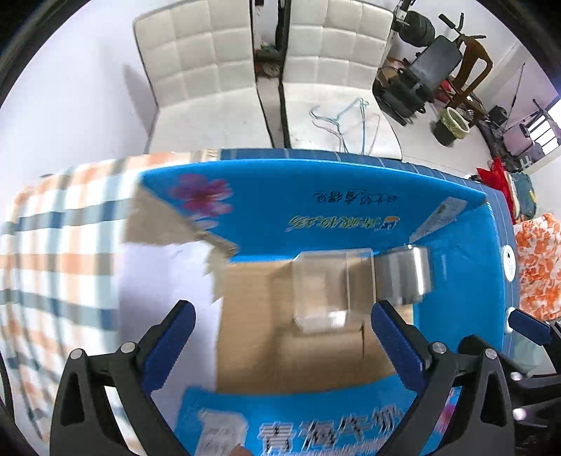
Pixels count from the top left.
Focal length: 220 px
(1) If you measured from the camera, how much farther would the surface at (209, 126) be than the surface at (274, 351) (centimeters)?
Solution: 43.0
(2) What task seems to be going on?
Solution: The gripper seems to be putting items into the open box or taking them out.
(3) Which of the surface at (370, 105) and the surface at (264, 410) is at the greater distance from the camera?
Solution: surface at (370, 105)
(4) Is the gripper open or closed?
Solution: The gripper is open.
(5) The shiny metal cup @ (403, 277) — depth (centimeters)?
Solution: 18.8
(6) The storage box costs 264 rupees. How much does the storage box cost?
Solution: The storage box costs 264 rupees.
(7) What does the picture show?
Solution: A black gripper is held over an open blue cardboard box containing a clear plastic container and a shiny metal cup-like object, on a table with a checked cloth and white chairs behind it.
